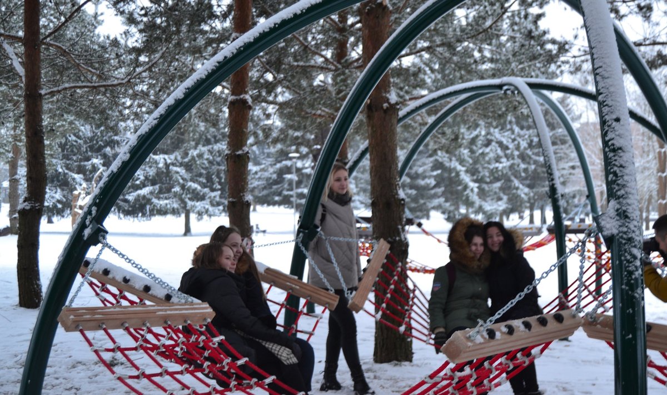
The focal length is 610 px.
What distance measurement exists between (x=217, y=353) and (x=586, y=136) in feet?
95.7

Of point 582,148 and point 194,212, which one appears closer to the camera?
point 582,148

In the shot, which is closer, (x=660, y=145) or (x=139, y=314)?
(x=139, y=314)

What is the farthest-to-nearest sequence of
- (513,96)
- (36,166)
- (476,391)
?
(513,96)
(36,166)
(476,391)

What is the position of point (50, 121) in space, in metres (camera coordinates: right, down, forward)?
(-6.45, -1.73, 13.89)

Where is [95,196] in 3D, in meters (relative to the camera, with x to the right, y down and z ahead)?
(-1.09, 0.00, 2.79)

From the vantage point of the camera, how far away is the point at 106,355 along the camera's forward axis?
475 cm

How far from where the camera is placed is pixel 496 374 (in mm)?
2357

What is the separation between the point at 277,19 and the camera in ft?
9.69

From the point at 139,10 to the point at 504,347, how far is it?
6.48 metres

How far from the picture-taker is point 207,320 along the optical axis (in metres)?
2.52

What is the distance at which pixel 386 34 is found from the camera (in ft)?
15.4

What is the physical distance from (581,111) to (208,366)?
97.8ft

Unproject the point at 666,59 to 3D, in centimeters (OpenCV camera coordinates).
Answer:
(359, -149, 658)

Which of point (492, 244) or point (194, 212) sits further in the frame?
point (194, 212)

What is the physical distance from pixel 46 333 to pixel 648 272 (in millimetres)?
2808

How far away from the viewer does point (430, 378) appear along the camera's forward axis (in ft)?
7.86

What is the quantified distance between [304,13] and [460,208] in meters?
29.6

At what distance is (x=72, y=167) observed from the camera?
29.8m

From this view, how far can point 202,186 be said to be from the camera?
29078 millimetres

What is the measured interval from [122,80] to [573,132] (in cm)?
523

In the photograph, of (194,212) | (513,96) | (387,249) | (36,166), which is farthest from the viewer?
(194,212)

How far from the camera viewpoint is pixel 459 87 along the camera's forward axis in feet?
20.9
